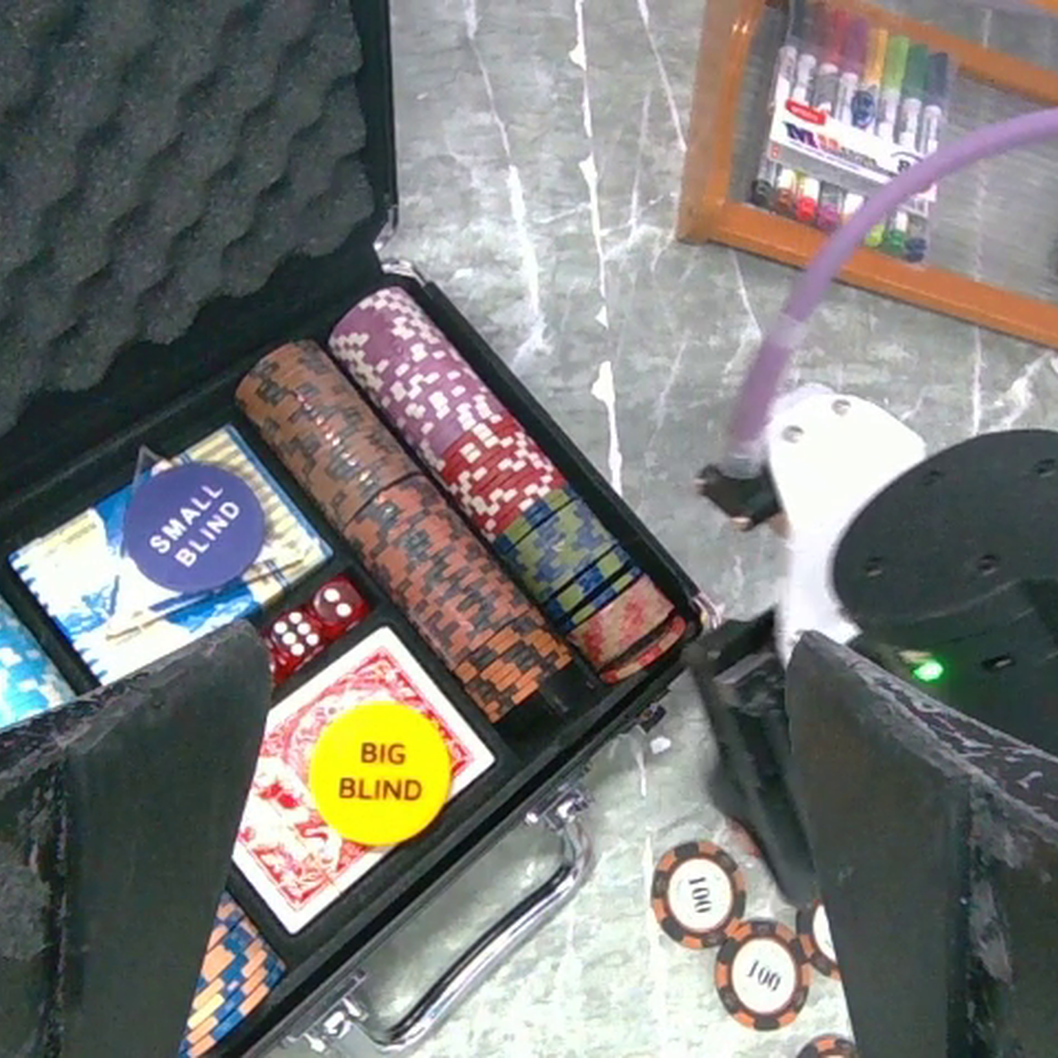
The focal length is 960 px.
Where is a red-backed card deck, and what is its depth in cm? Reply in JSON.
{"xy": [303, 865], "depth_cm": 32.2}
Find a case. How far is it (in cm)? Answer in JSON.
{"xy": [5, 210], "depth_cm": 27.4}
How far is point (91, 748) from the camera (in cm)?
9.4
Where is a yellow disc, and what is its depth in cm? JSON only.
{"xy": [382, 754], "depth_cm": 33.1}
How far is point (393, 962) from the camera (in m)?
0.344
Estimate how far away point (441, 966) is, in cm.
34.7
